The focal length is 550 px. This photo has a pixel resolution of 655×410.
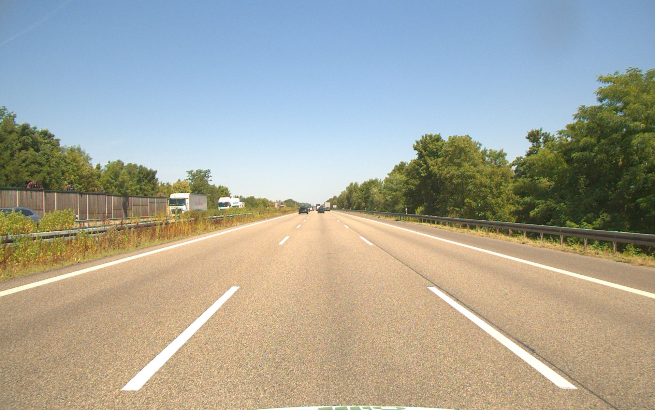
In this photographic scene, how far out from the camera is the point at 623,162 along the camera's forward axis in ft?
93.7

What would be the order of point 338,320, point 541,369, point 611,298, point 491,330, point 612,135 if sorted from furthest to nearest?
point 612,135 → point 611,298 → point 338,320 → point 491,330 → point 541,369

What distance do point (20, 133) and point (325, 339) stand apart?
60934 millimetres

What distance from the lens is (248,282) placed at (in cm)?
1117

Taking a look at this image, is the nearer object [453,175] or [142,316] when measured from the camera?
[142,316]

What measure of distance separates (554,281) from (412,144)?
5046 centimetres

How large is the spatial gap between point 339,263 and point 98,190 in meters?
64.5

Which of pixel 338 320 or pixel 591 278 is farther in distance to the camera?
pixel 591 278

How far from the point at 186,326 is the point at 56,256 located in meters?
8.96

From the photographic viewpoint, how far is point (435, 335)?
6.70 m

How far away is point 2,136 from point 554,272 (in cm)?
5903

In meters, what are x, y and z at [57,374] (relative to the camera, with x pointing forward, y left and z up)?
(5.04, 2.52, -1.50)

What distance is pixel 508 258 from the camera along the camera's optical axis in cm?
1683

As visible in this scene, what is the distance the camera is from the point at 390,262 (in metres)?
15.3

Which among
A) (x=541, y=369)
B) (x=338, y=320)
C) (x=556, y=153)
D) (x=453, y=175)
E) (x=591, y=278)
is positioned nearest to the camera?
(x=541, y=369)

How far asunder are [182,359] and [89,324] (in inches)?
90.8

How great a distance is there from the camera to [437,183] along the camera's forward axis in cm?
5921

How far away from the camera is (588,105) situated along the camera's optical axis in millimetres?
28261

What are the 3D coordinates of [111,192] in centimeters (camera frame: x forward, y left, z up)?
(7877, 3165, 125)

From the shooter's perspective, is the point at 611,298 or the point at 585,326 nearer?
the point at 585,326

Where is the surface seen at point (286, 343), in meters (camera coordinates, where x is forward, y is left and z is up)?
(6.15, 0.51, -1.51)

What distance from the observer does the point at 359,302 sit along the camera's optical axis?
8854mm

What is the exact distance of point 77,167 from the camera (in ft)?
225
